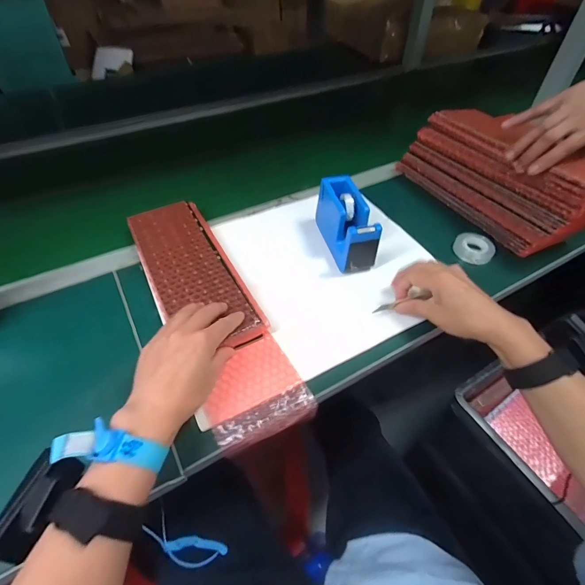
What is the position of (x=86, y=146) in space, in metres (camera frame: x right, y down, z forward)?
(-0.506, -0.359, 0.845)

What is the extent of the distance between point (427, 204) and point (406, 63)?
0.754 m

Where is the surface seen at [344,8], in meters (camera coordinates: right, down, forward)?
(0.172, -0.949, 1.149)

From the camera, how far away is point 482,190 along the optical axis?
1.783 ft

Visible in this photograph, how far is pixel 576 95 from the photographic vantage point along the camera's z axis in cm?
45.5

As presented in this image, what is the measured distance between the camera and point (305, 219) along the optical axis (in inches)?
22.43

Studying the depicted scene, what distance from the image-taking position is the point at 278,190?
3.325ft

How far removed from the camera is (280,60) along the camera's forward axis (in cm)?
150.4

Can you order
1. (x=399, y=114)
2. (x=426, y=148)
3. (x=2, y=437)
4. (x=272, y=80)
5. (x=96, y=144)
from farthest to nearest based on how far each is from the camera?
(x=272, y=80) → (x=399, y=114) → (x=96, y=144) → (x=426, y=148) → (x=2, y=437)

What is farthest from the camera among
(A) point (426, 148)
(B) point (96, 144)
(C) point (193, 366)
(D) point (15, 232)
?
(B) point (96, 144)

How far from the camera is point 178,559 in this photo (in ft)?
1.408

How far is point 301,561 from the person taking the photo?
2.711 feet

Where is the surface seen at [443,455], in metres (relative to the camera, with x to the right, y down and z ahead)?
(0.335, 0.361, 0.764)

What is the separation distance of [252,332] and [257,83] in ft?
5.139

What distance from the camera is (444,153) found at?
0.581 meters

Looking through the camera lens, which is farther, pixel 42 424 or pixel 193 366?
pixel 42 424

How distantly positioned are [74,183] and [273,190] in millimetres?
510

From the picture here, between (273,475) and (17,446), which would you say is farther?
(273,475)

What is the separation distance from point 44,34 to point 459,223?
2.519 m

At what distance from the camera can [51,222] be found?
83.5cm

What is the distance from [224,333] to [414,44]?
1.161 meters

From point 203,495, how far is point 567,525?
20.68 inches

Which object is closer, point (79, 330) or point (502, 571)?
point (79, 330)
